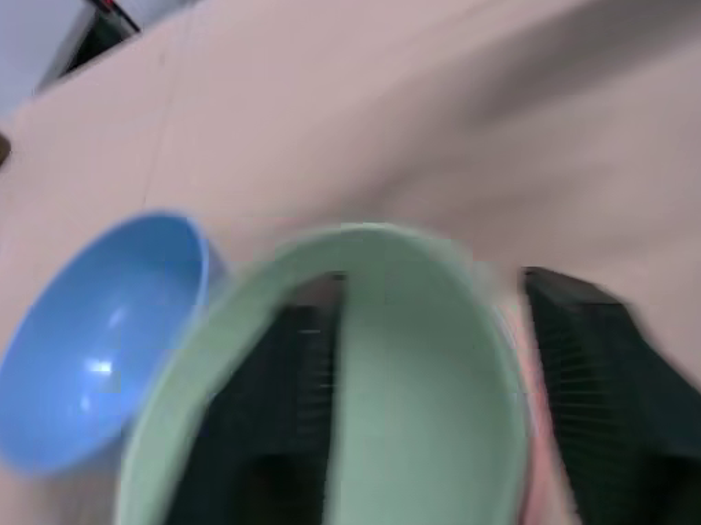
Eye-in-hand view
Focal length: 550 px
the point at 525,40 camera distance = 34.2 cm
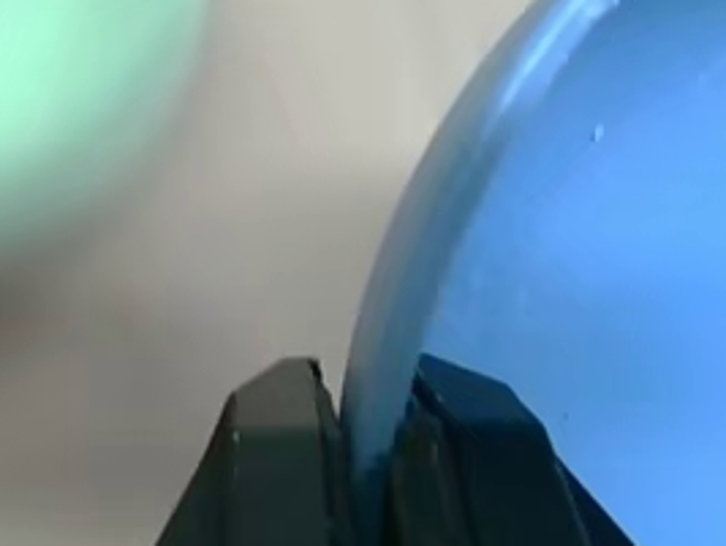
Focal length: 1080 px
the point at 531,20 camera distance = 7.6 cm
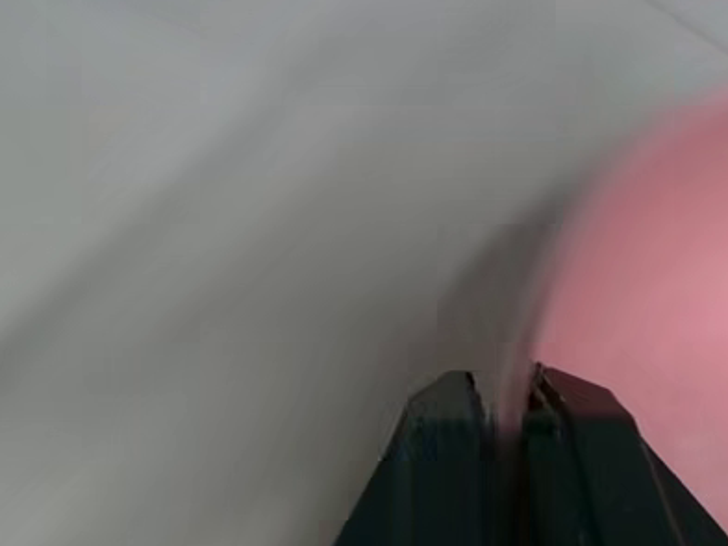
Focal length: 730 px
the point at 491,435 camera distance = 7.7 cm
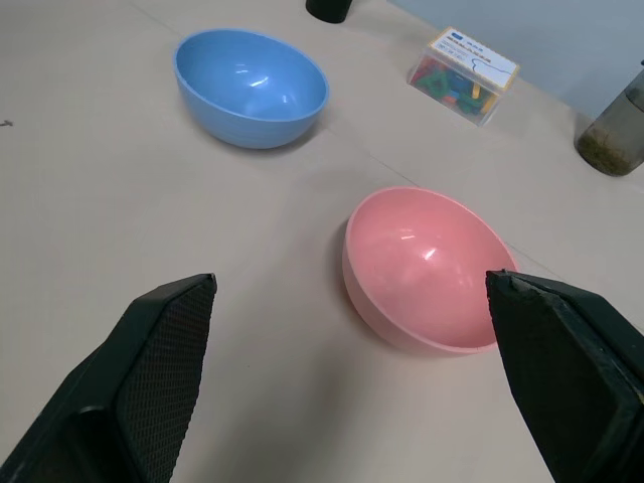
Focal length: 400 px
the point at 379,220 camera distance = 30.7 cm
